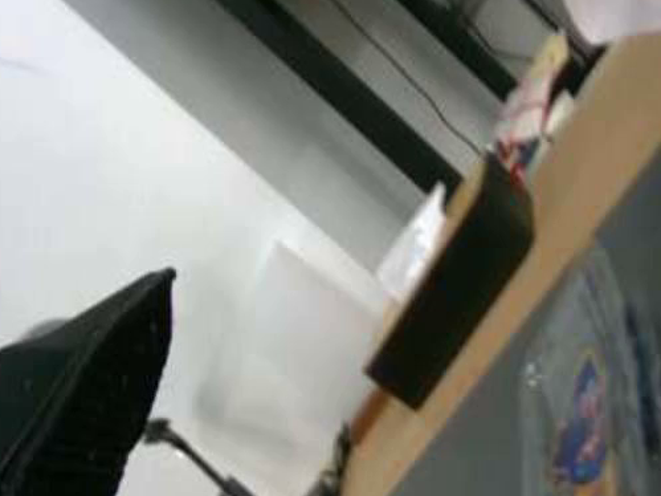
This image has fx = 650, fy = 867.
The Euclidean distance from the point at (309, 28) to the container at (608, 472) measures 79.6 cm.
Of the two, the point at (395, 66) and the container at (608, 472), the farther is the point at (395, 66).
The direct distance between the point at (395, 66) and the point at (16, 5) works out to 59.2 cm.
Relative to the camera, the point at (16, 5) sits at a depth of 89.2 cm.
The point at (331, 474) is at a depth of 94.8 cm.
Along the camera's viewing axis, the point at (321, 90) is 96.9 cm out.
